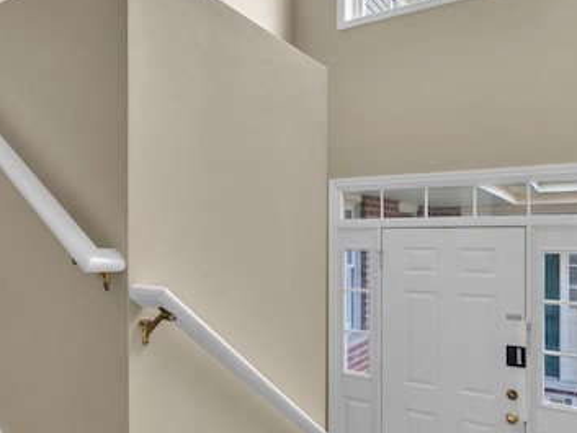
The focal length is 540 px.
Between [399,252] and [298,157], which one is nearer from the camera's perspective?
[298,157]

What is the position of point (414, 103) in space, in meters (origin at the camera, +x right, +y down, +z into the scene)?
(0.76, -0.68, 3.29)

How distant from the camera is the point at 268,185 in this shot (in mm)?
1446

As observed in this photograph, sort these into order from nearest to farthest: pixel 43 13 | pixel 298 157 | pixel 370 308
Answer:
pixel 43 13, pixel 298 157, pixel 370 308

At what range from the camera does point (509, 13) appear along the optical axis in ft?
10.0

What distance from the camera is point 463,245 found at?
313 centimetres

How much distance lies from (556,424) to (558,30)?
210cm

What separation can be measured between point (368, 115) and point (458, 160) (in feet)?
2.14

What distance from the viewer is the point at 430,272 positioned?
10.6ft

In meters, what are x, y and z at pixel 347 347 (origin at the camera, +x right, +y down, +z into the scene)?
(0.39, 0.88, 3.56)

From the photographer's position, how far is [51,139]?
115 centimetres

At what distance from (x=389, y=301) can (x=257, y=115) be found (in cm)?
222

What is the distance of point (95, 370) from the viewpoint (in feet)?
3.40

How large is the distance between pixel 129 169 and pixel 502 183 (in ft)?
8.28

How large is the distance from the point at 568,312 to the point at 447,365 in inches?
28.6

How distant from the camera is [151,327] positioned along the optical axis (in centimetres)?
103

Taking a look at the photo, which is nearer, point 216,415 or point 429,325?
point 216,415

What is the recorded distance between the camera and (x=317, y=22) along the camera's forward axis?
3.70m

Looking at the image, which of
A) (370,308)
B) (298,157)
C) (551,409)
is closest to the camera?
(298,157)

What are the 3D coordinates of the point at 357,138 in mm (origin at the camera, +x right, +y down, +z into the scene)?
(440, -498, 3475)

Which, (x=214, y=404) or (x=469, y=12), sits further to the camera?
(x=469, y=12)

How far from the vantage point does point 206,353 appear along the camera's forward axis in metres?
1.19

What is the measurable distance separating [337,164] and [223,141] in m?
2.31
